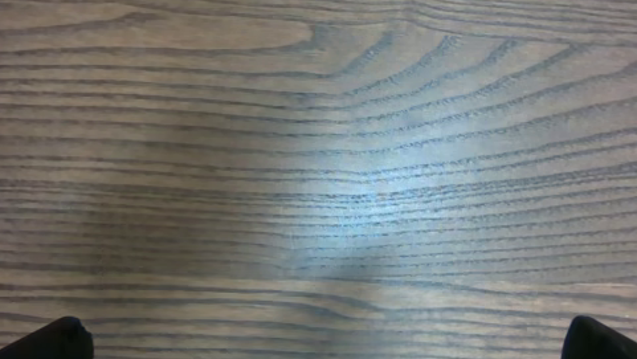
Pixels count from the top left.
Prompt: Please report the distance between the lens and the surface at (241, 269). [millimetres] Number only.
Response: 198

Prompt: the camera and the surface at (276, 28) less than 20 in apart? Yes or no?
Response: Yes.

